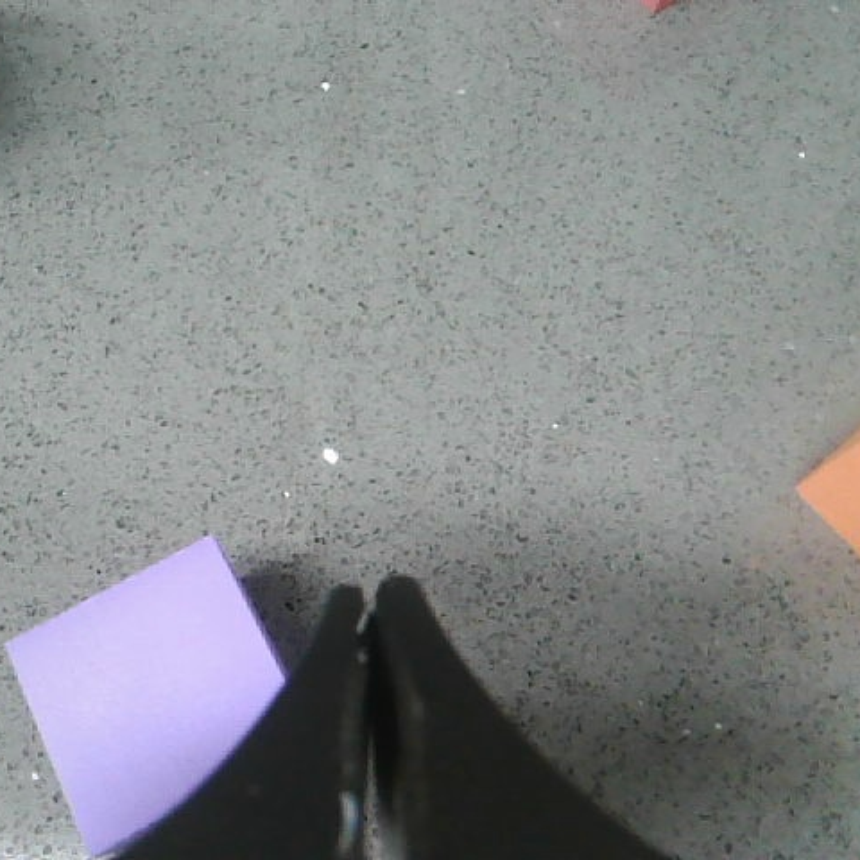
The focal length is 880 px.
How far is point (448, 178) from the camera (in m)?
0.366
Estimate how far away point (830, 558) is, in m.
0.308
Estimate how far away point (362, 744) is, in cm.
8.5
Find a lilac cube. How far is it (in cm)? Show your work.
Location: (146, 681)
Edges: (49, 750), (266, 639)
Span in the image = √((266 - 49)² + (750 - 639)²) = 244 px
True span ≈ 6.0 cm
Distance from the camera = focal length × true span / span in the image = 880 × 6.0 / 244 = 21.6 cm
